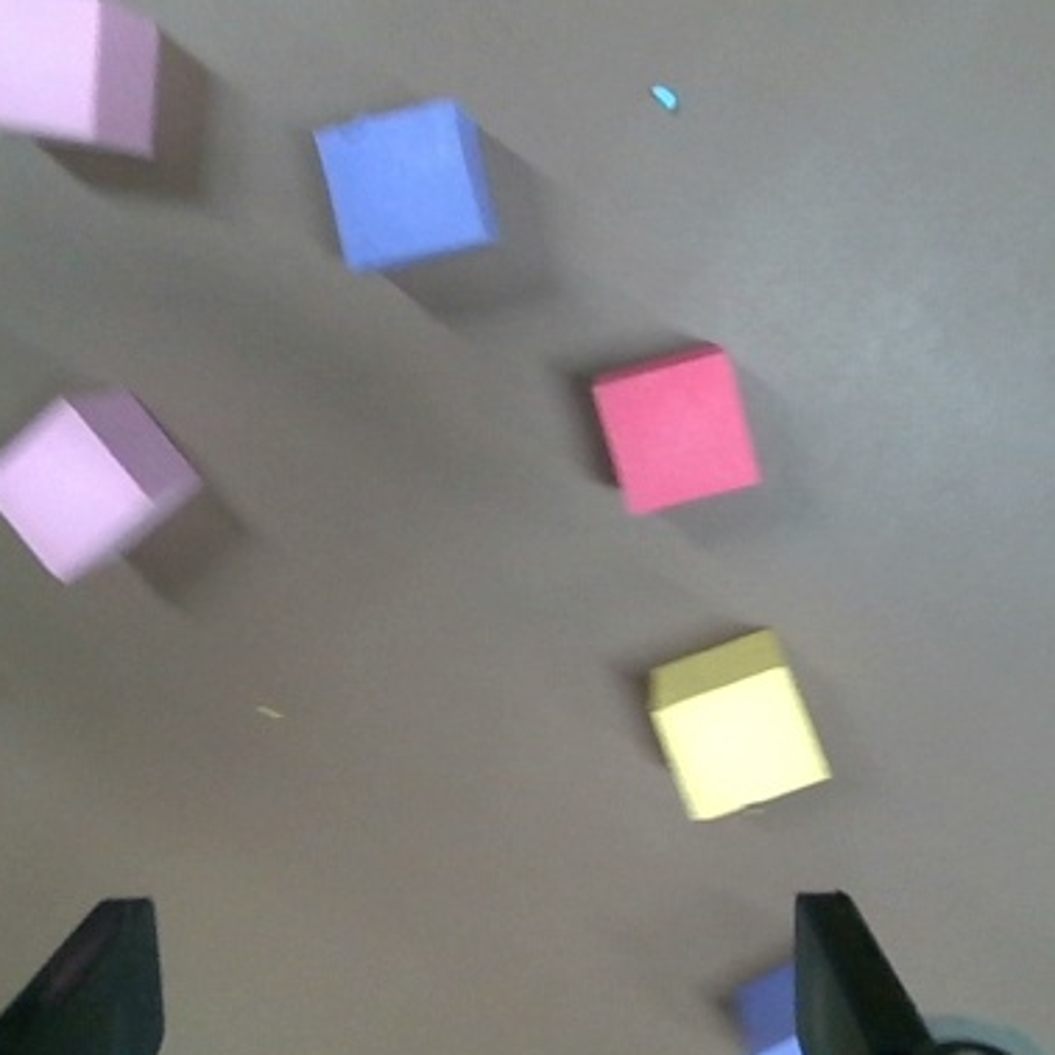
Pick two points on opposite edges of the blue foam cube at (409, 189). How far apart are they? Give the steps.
Actual size ≈ 6.3 cm
Edges: (392, 112), (426, 259)
Apparent size = √((426 - 392)² + (259 - 112)²) = 151 px
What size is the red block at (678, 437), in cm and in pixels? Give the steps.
Actual size ≈ 6.2 cm
Edges: (657, 362), (696, 499)
Apparent size = √((696 - 657)² + (499 - 362)²) = 142 px
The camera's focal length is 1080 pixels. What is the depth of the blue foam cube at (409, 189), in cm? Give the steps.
Depth = focal length × actual size / apparent size = 1080 × 6.3 / 151 = 45.1 cm
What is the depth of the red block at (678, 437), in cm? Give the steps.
Depth = focal length × actual size / apparent size = 1080 × 6.2 / 142 = 47.2 cm
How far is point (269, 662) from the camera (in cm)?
57.0
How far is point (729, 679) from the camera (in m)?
0.50
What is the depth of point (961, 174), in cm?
49.6
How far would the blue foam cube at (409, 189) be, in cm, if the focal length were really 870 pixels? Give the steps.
Depth = focal length × actual size / apparent size = 870 × 6.3 / 151 = 36.3 cm
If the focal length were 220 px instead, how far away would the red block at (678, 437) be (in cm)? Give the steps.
Depth = focal length × actual size / apparent size = 220 × 6.2 / 142 = 9.6 cm
